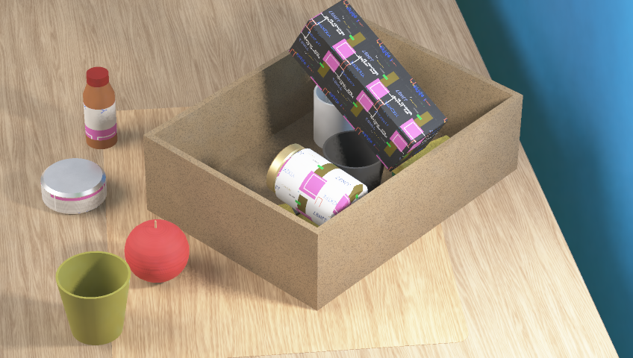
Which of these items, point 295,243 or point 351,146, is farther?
point 351,146

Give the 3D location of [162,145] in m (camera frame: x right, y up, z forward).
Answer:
(-0.195, 0.042, 2.606)

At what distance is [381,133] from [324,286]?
222 millimetres

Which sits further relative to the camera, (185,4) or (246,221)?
(185,4)

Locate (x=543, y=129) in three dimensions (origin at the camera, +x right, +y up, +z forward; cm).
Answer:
(33.2, 7.3, 302.5)

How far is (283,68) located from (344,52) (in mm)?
191

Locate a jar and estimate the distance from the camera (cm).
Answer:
(312,183), 255.5 cm

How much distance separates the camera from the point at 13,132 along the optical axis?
2834 mm

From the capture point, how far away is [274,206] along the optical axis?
250.8 centimetres

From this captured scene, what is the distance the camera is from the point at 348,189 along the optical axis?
100.06 inches

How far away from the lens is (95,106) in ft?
9.056

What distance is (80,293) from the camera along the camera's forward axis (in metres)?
2.508

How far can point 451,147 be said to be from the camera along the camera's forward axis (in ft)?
8.591

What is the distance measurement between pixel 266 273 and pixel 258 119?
0.289 m

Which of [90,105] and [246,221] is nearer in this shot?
[246,221]

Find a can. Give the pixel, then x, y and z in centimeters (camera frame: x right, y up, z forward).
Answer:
(73, 186), at (-31.5, -0.9, 267.8)

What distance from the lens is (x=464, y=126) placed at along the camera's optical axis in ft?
9.166

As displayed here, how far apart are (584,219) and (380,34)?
383 millimetres

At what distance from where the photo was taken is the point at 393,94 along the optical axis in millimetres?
2603
